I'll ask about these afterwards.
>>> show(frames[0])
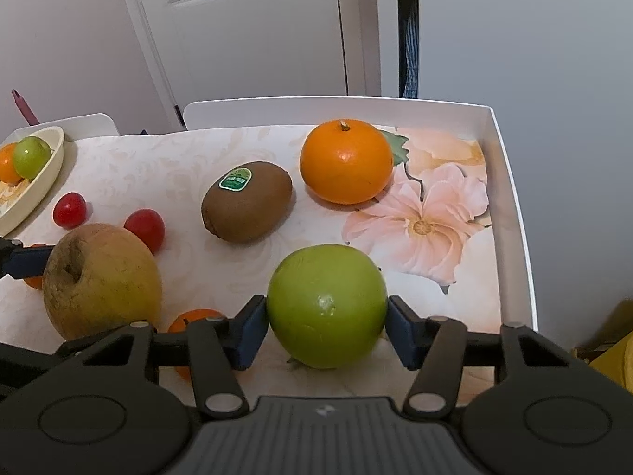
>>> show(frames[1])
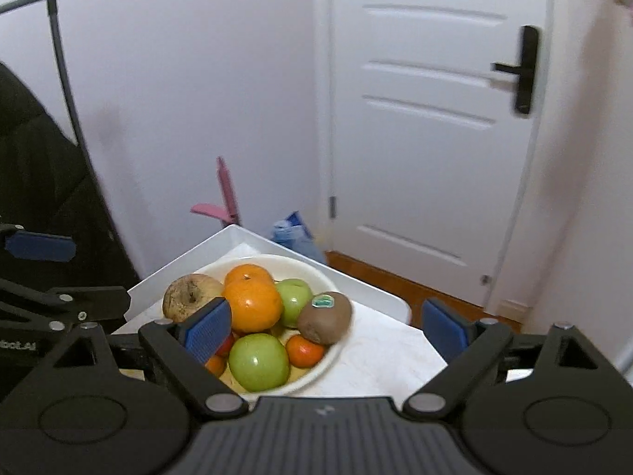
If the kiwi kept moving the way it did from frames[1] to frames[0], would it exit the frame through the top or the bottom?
The top.
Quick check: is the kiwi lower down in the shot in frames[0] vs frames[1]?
No.
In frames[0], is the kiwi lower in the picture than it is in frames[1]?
No.
